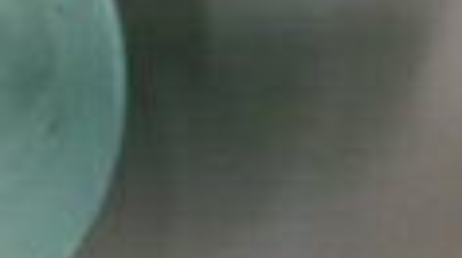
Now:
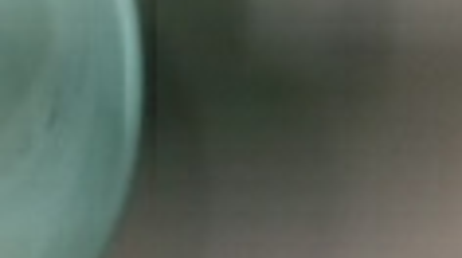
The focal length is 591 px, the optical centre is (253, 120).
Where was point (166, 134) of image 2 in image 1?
[140, 144]
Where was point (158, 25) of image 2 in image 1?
[138, 58]
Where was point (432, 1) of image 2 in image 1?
[350, 50]
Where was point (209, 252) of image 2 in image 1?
[171, 242]
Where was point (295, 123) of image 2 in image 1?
[244, 139]
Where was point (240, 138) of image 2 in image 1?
[200, 150]
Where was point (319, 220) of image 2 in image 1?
[261, 219]
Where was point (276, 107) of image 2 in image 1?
[229, 126]
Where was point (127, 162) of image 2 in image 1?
[113, 157]
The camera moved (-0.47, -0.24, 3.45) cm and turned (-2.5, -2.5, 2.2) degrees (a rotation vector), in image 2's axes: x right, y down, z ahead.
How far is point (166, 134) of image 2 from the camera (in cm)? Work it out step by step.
Same point in image 1: (140, 144)
Lens distortion: small
Corrected for the turn = (140, 144) rotated by (2.5, 2.5, -2.2) degrees = (167, 122)
Disparity in y = 122 - 134 = -12 px
Pixels from centre = 122 - 120 = 2 px
Depth = (focal length · move down - pixels from centre · move ahead) / disparity = (591 · (-0.24) - 2 · 3.45) / (-12) = (-141.84 - 6.9) / (-12) = -148.74 / (-12) = 12.4 cm
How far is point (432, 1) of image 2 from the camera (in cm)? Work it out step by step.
Same point in image 1: (350, 50)
Lens distortion: small
Corrected for the turn = (350, 50) rotated by (2.5, 2.5, -2.2) degrees = (374, 19)
Disparity in x = 374 - 432 = -58 px
Pixels from centre = 374 - 253 = 121 px
Depth = (focal length · move right - pixels from centre · move ahead) / disparity = (591 · (-0.47) - 121 · 3.45) / (-58) = (-277.77 - 417.45) / (-58) = -695.22 / (-58) = 12.0 cm
